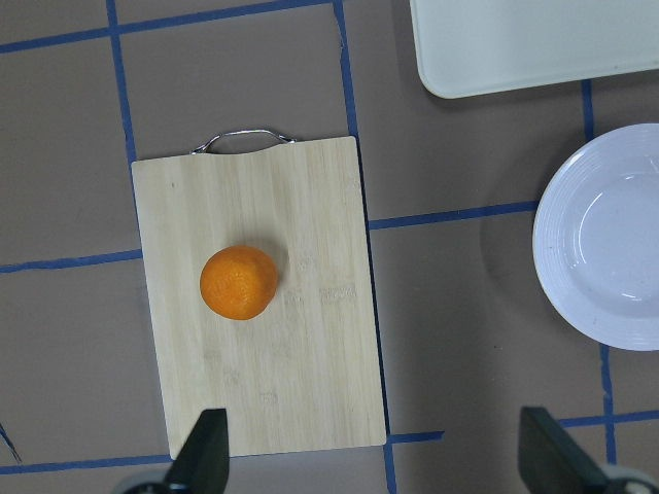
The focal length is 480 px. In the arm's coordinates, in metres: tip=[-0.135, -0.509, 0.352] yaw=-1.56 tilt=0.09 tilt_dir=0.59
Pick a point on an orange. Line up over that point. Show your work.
Orange: at (239, 277)
Spot straight below the gripper: (363, 289)
Error right in the picture ≈ -0.115 m
Error up in the picture ≈ 0.022 m
Picture right, in the arm's axes = (cos(yaw), sin(yaw)) = (cos(-1.56), sin(-1.56)) = (0.011, -1.000)
Picture up, in the arm's axes = (-sin(yaw), cos(yaw)) = (1.000, 0.011)
Move = error right × picture right + error up × picture up = -0.115 × (0.011, -1.000) + 0.022 × (1.000, 0.011) = (0.021, 0.115) m
Target = tip + move = (-0.135, -0.509) + (0.021, 0.115) = (-0.114, -0.394) m
Length of the move = √(0.021² + 0.115²) = 0.117 m
Already lined up (within 0.02 m)? 0.117 ≥ 0.02, so no
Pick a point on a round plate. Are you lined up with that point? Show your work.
Round plate: at (595, 228)
Spot straight below the gripper: (363, 289)
Error right in the picture ≈ 0.239 m
Error up in the picture ≈ 0.060 m
Picture right, in the arm's axes = (cos(yaw), sin(yaw)) = (cos(-1.56), sin(-1.56)) = (0.011, -1.000)
Picture up, in the arm's axes = (-sin(yaw), cos(yaw)) = (1.000, 0.011)
Move = error right × picture right + error up × picture up = 0.239 × (0.011, -1.000) + 0.060 × (1.000, 0.011) = (0.063, -0.238) m
Target = tip + move = (-0.135, -0.509) + (0.063, -0.238) = (-0.072, -0.747) m
Length of the move = √(0.063² + (-0.238)²) = 0.246 m
Lined up (within 0.02 m)? 0.246 ≥ 0.02, so no
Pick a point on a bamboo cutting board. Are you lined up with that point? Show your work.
Bamboo cutting board: at (293, 371)
Spot straight below the gripper: (363, 289)
Error right in the picture ≈ -0.077 m
Error up in the picture ≈ -0.088 m
Picture right, in the arm's axes = (cos(yaw), sin(yaw)) = (cos(-1.56), sin(-1.56)) = (0.011, -1.000)
Picture up, in the arm's axes = (-sin(yaw), cos(yaw)) = (1.000, 0.011)
Move = error right × picture right + error up × picture up = -0.077 × (0.011, -1.000) + (-0.088) × (1.000, 0.011) = (-0.089, 0.076) m
Target = tip + move = (-0.135, -0.509) + (-0.089, 0.076) = (-0.224, -0.433) m
Length of the move = √((-0.089)² + 0.076²) = 0.117 m
Lined up (within 0.02 m)? 0.117 ≥ 0.02, so no
